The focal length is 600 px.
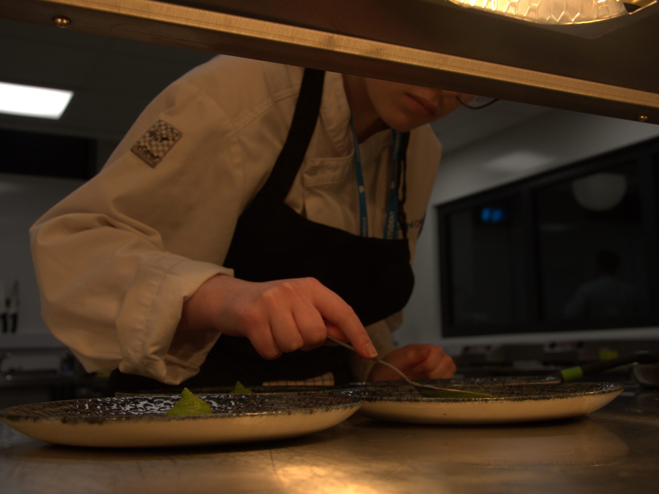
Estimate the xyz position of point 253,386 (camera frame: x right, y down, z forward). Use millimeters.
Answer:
(-116, 213, 915)

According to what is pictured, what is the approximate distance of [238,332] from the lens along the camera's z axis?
641 mm

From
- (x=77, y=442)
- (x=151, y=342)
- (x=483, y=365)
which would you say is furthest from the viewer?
(x=483, y=365)

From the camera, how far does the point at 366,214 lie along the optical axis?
3.80 ft

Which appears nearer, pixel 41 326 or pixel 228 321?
pixel 228 321

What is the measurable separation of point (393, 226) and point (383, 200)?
0.07m

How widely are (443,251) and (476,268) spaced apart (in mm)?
379

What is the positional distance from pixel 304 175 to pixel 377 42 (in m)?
0.49

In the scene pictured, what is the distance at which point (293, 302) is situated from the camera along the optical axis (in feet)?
1.95

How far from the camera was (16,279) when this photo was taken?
514cm

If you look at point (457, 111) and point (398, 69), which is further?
point (457, 111)

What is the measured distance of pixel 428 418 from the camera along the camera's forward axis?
545 mm

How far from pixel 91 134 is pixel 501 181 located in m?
3.54

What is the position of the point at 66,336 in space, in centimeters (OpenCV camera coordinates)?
(-35, 12, 80)

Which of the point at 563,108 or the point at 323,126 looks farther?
the point at 323,126

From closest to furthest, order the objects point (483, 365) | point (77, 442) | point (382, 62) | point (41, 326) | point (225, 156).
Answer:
point (77, 442) → point (382, 62) → point (225, 156) → point (483, 365) → point (41, 326)

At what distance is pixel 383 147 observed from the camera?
1.23 m

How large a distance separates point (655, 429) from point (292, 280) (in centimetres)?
36

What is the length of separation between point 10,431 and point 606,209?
4872 mm

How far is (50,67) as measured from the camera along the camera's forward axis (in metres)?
3.90

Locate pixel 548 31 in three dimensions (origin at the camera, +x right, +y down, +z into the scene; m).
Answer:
(0.21, -0.21, 0.59)

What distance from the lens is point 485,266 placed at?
19.5 ft

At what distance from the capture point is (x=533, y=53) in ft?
2.02
